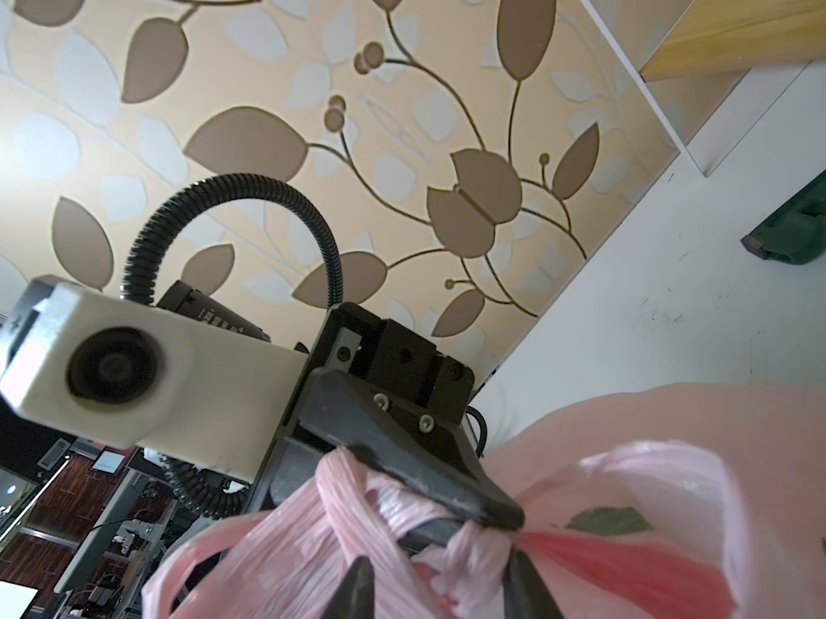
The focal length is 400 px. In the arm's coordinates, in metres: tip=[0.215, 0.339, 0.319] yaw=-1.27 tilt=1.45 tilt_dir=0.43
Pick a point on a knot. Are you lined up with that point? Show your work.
Knot: at (471, 549)
Going straight down, the gripper lands at: (465, 590)
Error right in the image ≈ 0.006 m
Error up in the image ≈ 0.006 m
Image right, in the arm's axes = (cos(yaw), sin(yaw)) = (cos(-1.27), sin(-1.27)) = (0.296, -0.955)
Image up, in the arm's axes = (-sin(yaw), cos(yaw)) = (0.955, 0.296)
Move = error right * image right + error up * image up = 0.006 * (0.296, -0.955) + 0.006 * (0.955, 0.296) = (0.008, -0.004) m
Goal = tip + move = (0.215, 0.339) + (0.008, -0.004) = (0.223, 0.335) m
Length of the move = sqrt(0.008^2 + (-0.004)^2) = 0.009 m
Lined up (within 0.02 m)? 0.009 < 0.02, so yes
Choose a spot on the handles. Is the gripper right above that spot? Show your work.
Handles: at (347, 495)
Going straight down, the gripper lands at: (465, 590)
Error right in the image ≈ -0.018 m
Error up in the image ≈ 0.021 m
Image right, in the arm's axes = (cos(yaw), sin(yaw)) = (cos(-1.27), sin(-1.27)) = (0.296, -0.955)
Image up, in the arm's axes = (-sin(yaw), cos(yaw)) = (0.955, 0.296)
Move = error right * image right + error up * image up = -0.018 * (0.296, -0.955) + 0.021 * (0.955, 0.296) = (0.015, 0.023) m
Goal = tip + move = (0.215, 0.339) + (0.015, 0.023) = (0.230, 0.362) m
Length of the move = sqrt(0.015^2 + 0.023^2) = 0.027 m
Lined up (within 0.02 m)? 0.027 >= 0.02, so no
